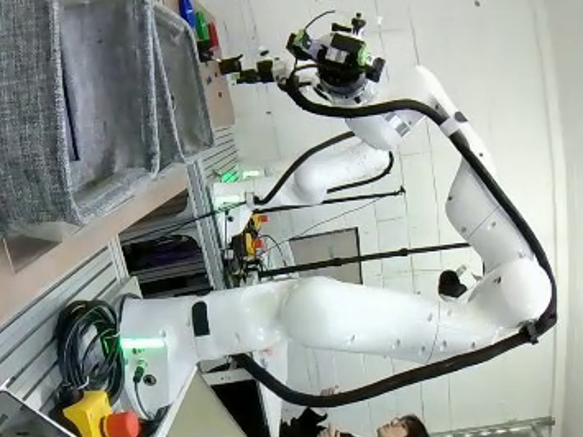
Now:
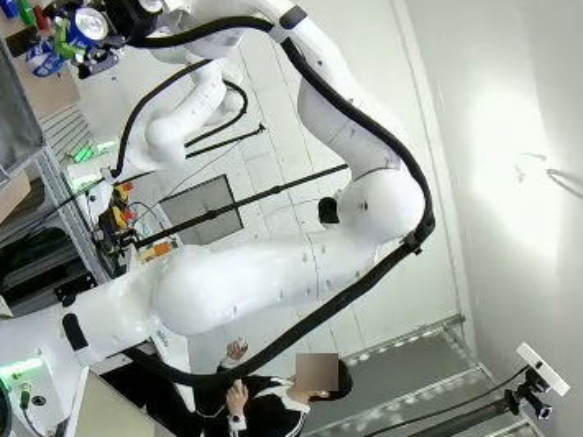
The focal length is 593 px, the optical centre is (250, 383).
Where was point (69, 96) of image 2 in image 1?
[226, 117]
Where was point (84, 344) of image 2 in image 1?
[207, 333]
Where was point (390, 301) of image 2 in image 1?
[485, 389]
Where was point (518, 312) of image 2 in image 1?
out of view
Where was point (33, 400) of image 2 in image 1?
[145, 377]
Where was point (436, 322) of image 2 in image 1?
[525, 420]
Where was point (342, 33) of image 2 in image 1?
[493, 116]
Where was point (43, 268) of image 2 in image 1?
[165, 275]
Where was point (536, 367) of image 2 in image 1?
out of view
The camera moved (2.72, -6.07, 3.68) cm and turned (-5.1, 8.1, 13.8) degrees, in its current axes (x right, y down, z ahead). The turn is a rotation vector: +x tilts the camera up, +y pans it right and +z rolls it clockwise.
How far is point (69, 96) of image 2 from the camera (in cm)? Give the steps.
In image 1: (226, 117)
Lens distortion: too large to triangulate
Estimated depth ≈ 225.1 cm
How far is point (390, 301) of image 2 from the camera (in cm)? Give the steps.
In image 1: (485, 389)
Lens distortion: too large to triangulate
Estimated depth ≈ 386.2 cm
